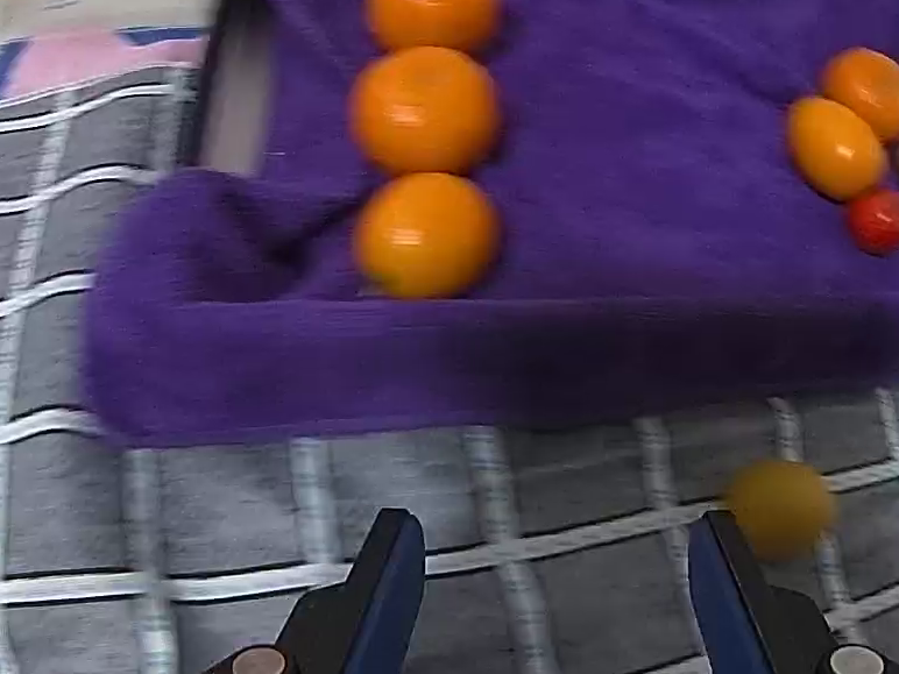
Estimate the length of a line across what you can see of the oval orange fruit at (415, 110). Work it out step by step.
Physical span ~ 4.2 cm
Edge pixels: (349, 110), (500, 110)
Apparent span = 500 - 349 = 151 px
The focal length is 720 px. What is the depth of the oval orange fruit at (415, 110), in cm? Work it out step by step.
Distance = focal length * physical span / apparent span = 720 * 4.2 / 151 = 20.0 cm
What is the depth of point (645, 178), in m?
0.23
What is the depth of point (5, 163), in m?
0.17
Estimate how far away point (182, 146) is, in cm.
15.7
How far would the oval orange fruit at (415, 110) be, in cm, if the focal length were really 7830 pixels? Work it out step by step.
Distance = focal length * physical span / apparent span = 7830 * 4.2 / 151 = 217.8 cm
